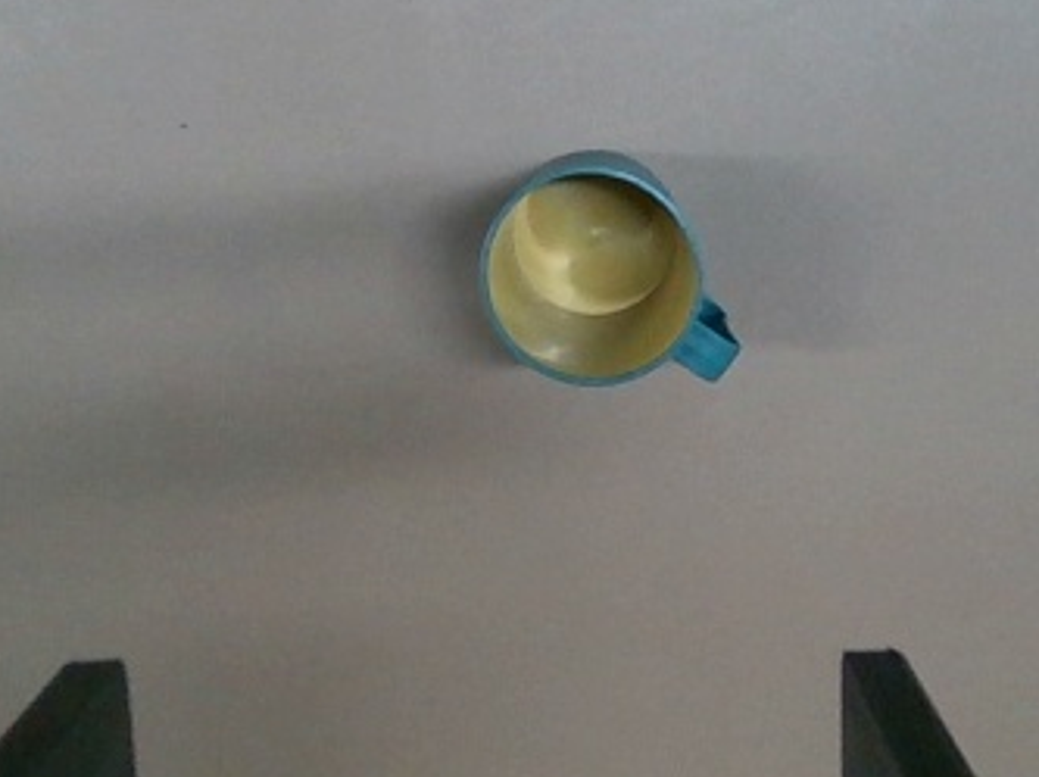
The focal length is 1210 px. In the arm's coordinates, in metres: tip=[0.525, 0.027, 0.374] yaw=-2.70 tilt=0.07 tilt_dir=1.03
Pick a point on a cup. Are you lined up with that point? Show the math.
Cup: at (597, 298)
Where the gripper would land: (590, 234)
Error right in the picture ~ 0.003 m
Error up in the picture ~ -0.029 m
Picture right, in the arm's axes = (cos(yaw), sin(yaw)) = (cos(-2.70), sin(-2.70)) = (-0.904, -0.427)
Picture up, in the arm's axes = (-sin(yaw), cos(yaw)) = (0.427, -0.904)
Move = error right * picture right + error up * picture up = 0.003 * (-0.904, -0.427) + (-0.029) * (0.427, -0.904) = (-0.015, 0.025) m
New position = tip + move = (0.525, 0.027) + (-0.015, 0.025) = (0.510, 0.052) m
Length of the move = sqrt((-0.015)**2 + 0.025**2) = 0.029 m
Lined up (within 0.02 m)? 0.029 >= 0.02, so no
